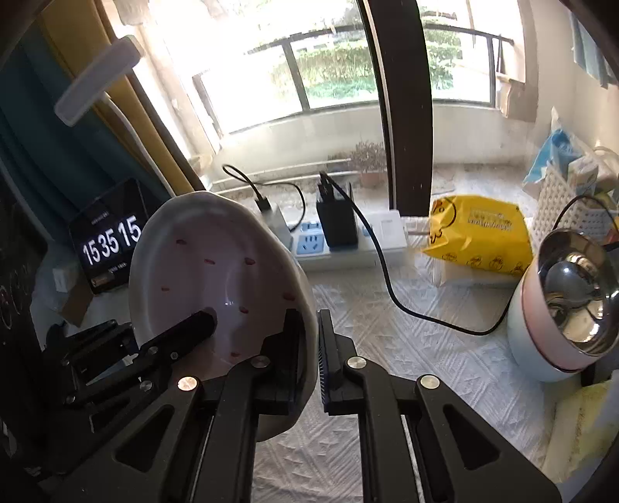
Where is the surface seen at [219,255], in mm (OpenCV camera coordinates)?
(-52, 2, 135)

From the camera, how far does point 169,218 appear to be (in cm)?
10.9

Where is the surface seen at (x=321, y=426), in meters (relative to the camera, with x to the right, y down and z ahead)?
(0.014, 0.159, 0.175)

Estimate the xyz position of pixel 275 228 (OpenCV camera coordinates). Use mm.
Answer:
(-34, -27, 263)

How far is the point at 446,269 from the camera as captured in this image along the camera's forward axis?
0.23 metres

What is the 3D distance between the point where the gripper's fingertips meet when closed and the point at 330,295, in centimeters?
14.3

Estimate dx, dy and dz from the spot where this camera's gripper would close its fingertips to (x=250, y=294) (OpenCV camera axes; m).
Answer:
(-0.034, -0.012, 0.009)

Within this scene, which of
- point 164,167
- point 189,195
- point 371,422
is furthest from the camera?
point 164,167

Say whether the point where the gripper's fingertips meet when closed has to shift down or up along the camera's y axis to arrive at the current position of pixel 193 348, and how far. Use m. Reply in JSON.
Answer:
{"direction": "down", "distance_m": 0.021}

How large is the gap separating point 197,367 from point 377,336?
169 millimetres

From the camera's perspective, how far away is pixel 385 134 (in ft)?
1.14

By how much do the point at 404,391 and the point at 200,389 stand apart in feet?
0.23

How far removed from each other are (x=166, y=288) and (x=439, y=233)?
0.791 ft

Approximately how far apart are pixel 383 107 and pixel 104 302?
0.65 m

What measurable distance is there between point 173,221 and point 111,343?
94 mm

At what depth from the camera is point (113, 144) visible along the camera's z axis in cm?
23.6

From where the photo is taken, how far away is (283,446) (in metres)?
0.17

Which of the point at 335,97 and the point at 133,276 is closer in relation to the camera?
the point at 133,276

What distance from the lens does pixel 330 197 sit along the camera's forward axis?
0.779 ft

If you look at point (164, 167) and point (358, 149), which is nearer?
point (164, 167)

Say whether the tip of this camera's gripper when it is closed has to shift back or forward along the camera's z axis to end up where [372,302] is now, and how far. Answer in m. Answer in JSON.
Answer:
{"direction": "forward", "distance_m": 0.119}

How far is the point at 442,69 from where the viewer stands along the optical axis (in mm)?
1105

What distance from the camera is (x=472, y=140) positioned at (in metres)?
1.27

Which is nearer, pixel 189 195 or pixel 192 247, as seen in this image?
pixel 189 195

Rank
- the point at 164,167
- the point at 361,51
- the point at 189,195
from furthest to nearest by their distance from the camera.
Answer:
the point at 361,51 → the point at 164,167 → the point at 189,195

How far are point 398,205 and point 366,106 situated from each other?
57.81 inches

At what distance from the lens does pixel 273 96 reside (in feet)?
4.89
